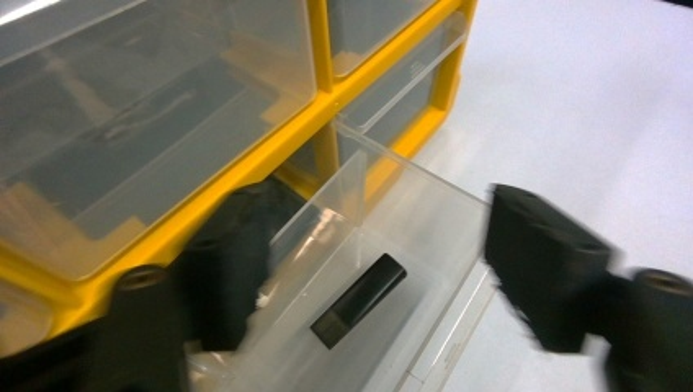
<question>Depth reading at the small black block at [357, 299] in cm? No need to be exact.</question>
<answer>19</answer>
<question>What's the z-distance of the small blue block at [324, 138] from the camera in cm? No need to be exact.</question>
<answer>Not found.</answer>
